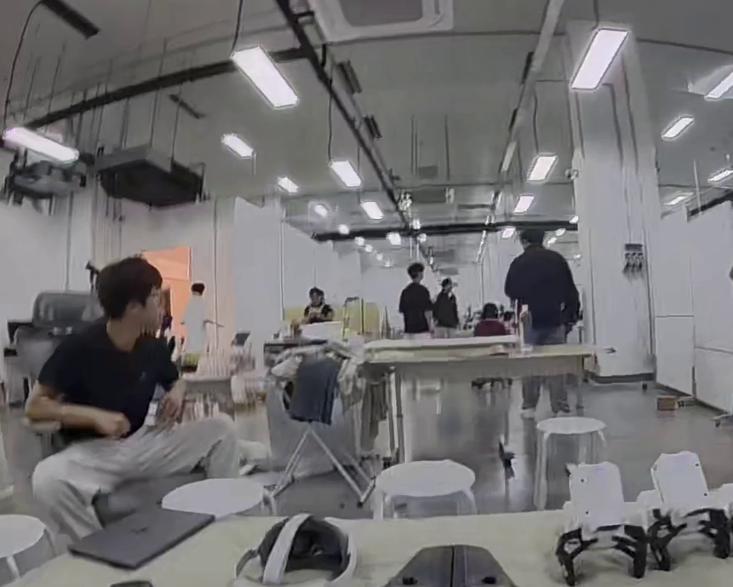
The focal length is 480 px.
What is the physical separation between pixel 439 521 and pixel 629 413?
3.788 m

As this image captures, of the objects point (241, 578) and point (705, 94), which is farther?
point (705, 94)

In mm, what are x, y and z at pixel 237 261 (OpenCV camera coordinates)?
(-1968, -492, 7204)

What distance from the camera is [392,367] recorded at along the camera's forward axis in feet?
7.713

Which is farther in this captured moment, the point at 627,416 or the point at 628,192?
the point at 628,192

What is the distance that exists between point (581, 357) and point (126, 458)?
6.748ft

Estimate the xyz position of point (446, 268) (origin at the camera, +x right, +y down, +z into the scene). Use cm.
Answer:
(135.1, -42.9, 812.5)

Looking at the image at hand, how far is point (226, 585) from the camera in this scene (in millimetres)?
738

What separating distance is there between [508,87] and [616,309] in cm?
392.2

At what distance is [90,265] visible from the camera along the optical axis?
6.679 meters

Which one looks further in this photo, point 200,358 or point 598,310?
point 598,310

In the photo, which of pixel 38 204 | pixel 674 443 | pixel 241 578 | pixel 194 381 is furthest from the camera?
pixel 38 204

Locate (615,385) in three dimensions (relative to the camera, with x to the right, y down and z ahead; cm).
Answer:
(317.1, 115.4, 550.4)

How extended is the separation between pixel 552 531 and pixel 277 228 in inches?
303.95

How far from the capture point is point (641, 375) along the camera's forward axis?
532.3cm

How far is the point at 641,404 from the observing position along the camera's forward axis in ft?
14.014

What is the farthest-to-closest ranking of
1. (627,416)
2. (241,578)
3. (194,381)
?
1. (627,416)
2. (194,381)
3. (241,578)

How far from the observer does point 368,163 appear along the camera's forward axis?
27.904 ft

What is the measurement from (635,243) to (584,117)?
1.881 m

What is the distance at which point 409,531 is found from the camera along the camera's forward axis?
36.97 inches

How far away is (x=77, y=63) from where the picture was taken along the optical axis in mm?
6147

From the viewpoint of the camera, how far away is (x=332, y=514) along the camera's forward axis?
2.210 meters

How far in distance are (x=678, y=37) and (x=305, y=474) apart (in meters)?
7.532
